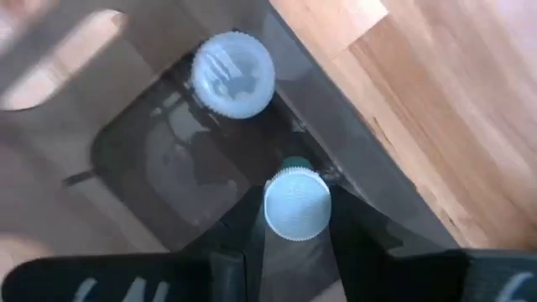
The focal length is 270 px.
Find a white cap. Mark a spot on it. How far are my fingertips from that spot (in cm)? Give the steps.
Where the fingertips would meet: at (301, 197), depth ≈ 10.9 cm
White cap: at (233, 75), depth ≈ 10.9 cm
Forward = object depth − fingertip depth = 10.9 − 10.9 = 0.0 cm
Right of the fingertips ≈ -2.7 cm
Down from the fingertips ≈ -4.9 cm
Distance = √(forward² + right² + down²) = √(0.0² + (-2.7)² + (-4.9)²) = 5.6 cm
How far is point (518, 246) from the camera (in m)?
0.187
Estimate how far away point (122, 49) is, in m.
0.165
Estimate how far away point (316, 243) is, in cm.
18.4
